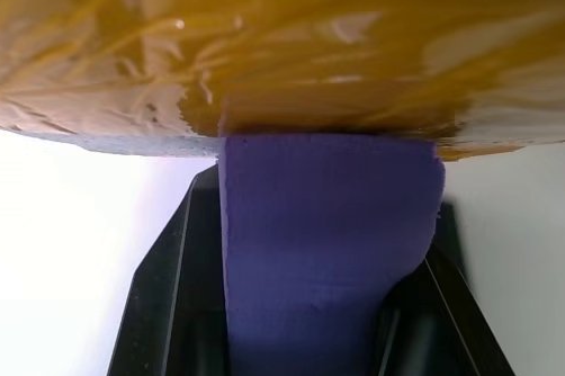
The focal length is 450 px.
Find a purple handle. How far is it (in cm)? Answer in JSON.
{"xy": [325, 250], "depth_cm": 5.9}
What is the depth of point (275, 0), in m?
0.040
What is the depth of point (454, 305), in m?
0.061
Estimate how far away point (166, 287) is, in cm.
6.1
